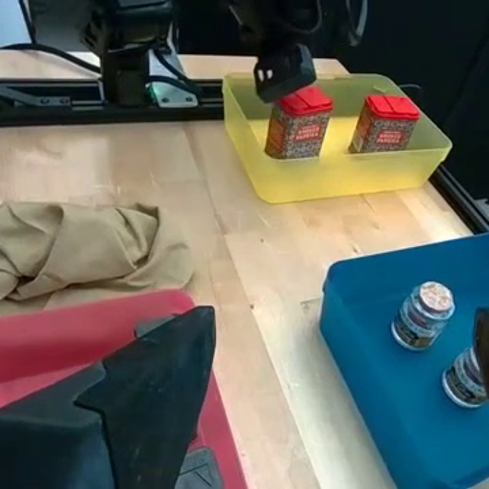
### Would a 0.07 meters slot accommodate the silver-lidded tin @ (425, 313) widthwise?
Yes

### What's your best estimate of how long the silver-lidded tin @ (425, 313) is? Use meters.
0.065

### i need the depth for the silver-lidded tin @ (425, 313)
Use meters.
0.371

